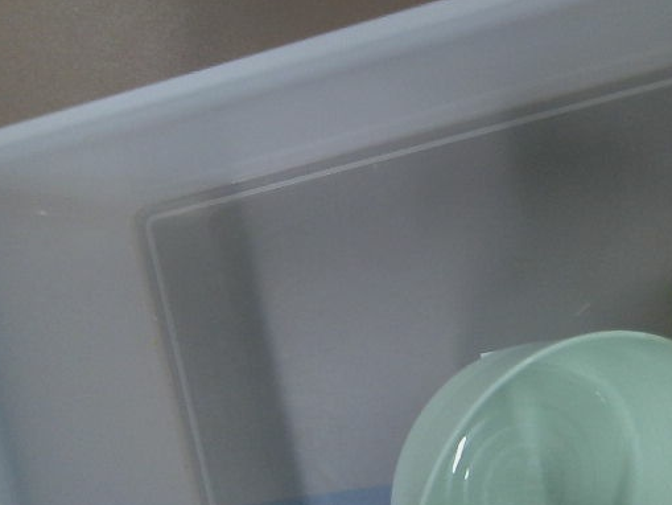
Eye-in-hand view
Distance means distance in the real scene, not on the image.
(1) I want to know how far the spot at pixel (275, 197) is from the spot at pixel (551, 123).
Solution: Roughly 10.8cm in a straight line.
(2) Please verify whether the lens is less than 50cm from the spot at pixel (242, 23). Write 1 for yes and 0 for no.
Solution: 1
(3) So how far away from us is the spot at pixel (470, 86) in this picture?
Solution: Roughly 22.0cm from the viewpoint.
